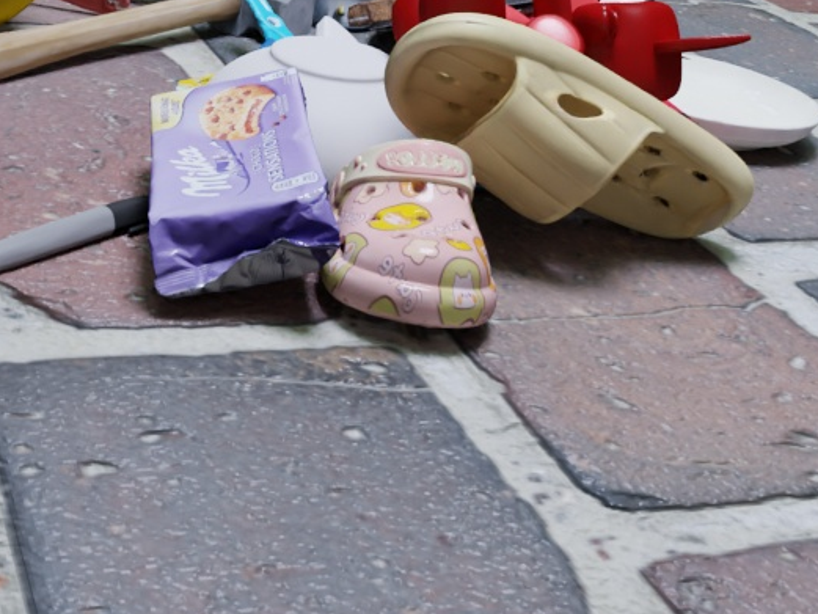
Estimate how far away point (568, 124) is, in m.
0.811
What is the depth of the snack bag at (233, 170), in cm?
79.9
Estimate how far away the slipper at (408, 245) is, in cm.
79.9
